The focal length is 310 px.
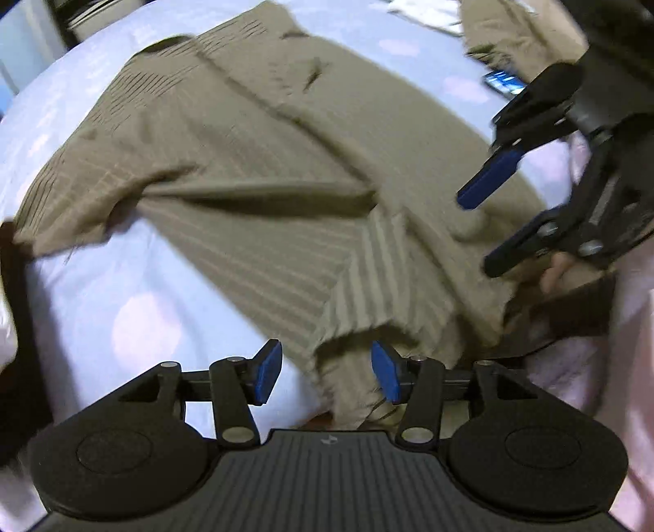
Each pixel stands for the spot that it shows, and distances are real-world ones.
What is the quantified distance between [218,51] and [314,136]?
27.5 cm

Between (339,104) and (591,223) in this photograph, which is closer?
(591,223)

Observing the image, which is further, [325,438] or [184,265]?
[184,265]

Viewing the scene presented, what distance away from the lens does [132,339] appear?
222 mm

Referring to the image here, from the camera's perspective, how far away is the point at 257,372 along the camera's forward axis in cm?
9.5

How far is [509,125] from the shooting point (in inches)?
6.75

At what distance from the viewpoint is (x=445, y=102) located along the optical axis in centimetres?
34.7

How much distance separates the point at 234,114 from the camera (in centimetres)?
30.4

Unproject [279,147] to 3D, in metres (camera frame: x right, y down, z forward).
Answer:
(-0.052, -0.124, 0.281)

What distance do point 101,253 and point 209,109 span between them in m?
0.210

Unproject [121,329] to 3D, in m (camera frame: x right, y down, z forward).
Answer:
(-0.191, 0.051, 0.224)

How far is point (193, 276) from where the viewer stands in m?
0.245

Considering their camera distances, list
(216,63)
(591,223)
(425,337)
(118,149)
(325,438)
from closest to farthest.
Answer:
(325,438)
(591,223)
(425,337)
(118,149)
(216,63)

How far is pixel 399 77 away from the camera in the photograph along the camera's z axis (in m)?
0.346

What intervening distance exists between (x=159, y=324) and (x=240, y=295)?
3.21 inches

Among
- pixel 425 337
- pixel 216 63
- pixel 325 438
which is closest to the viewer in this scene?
pixel 325 438

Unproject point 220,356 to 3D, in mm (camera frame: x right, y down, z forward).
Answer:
(-86, 64, 218)

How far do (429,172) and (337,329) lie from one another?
177mm

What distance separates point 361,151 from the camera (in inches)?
10.91

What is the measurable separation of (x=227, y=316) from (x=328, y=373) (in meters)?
0.092

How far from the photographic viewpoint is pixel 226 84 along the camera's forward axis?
0.332 m

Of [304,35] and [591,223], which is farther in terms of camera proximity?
[304,35]

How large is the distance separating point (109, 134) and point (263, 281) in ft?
1.098
